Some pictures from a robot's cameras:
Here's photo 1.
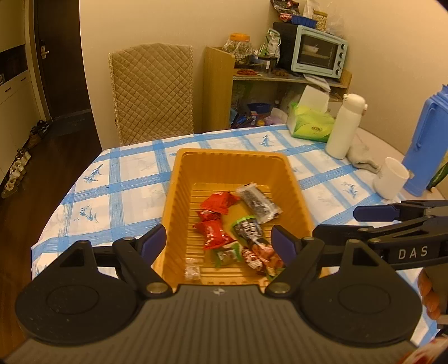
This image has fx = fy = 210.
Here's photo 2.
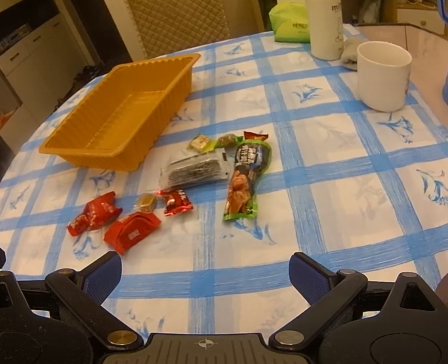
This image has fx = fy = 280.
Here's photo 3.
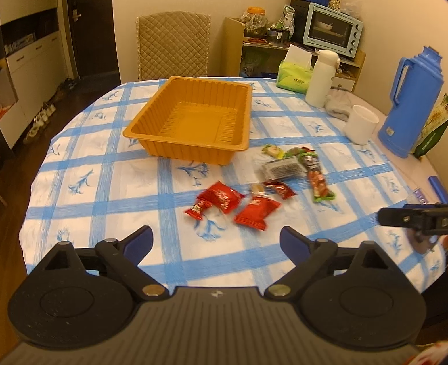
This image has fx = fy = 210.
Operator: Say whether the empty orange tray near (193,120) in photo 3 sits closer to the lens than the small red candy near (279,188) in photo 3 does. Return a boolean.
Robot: false
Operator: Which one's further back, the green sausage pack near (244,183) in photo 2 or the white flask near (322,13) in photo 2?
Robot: white flask
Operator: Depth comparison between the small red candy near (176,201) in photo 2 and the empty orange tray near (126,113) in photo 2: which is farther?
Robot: empty orange tray
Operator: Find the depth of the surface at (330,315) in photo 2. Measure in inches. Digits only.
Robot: 2.6
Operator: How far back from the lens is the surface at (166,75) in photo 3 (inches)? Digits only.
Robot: 45.2
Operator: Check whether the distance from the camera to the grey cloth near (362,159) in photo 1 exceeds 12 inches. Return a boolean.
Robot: true
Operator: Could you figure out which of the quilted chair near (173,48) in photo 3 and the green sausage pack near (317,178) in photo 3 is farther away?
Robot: quilted chair
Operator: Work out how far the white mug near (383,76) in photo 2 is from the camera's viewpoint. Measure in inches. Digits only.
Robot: 12.5
